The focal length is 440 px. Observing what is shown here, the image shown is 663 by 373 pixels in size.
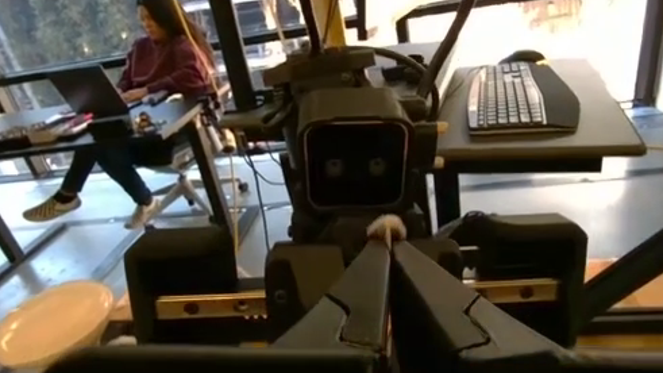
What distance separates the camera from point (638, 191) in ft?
7.215

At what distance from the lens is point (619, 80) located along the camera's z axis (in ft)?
9.721

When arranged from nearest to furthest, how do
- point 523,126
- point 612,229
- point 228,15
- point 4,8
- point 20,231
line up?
point 523,126 < point 228,15 < point 612,229 < point 20,231 < point 4,8

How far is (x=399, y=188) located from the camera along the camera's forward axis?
19.1 cm

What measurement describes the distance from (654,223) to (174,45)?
2513 millimetres

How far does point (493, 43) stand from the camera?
117.29 inches

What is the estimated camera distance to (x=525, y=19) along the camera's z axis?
9.445ft

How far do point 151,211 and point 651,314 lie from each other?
2548mm

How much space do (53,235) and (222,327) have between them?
3.211 metres

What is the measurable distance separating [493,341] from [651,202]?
2.572m

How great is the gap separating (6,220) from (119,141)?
204.4 centimetres

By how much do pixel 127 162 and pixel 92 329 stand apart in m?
2.175

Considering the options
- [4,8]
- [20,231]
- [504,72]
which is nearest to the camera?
[504,72]

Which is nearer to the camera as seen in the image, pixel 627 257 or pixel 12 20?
pixel 627 257

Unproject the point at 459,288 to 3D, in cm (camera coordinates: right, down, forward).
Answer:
(2.3, 1.8, 7.8)

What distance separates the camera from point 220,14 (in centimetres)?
87.4

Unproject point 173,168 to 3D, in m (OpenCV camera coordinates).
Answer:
(-0.878, -0.101, 2.453)

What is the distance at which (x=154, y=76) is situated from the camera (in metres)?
2.294

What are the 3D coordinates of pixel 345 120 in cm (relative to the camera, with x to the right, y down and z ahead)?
(0.5, -2.6, 17.4)

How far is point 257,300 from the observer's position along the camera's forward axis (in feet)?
0.588

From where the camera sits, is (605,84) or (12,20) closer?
(605,84)

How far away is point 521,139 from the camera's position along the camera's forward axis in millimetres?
751
